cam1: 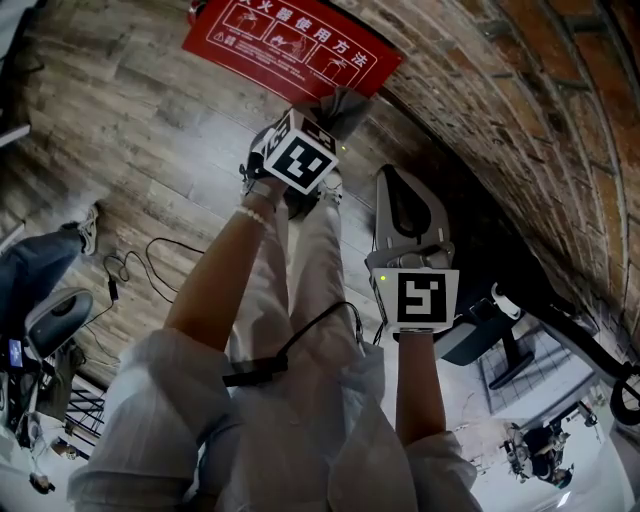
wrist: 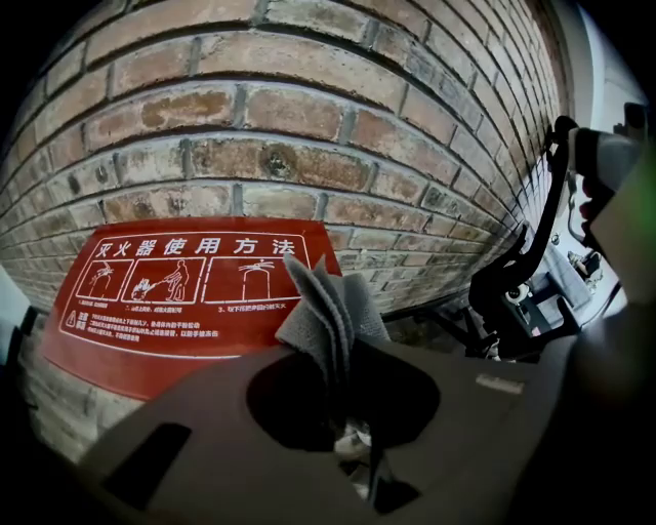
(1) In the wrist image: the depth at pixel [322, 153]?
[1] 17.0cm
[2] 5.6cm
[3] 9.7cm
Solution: [1] 17.0cm
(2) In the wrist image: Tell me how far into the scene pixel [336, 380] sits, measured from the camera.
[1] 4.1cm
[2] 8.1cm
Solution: [2] 8.1cm
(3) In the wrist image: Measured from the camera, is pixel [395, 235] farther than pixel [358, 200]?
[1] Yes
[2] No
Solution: [1] Yes
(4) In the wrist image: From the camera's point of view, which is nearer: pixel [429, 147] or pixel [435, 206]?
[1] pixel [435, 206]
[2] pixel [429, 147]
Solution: [2] pixel [429, 147]
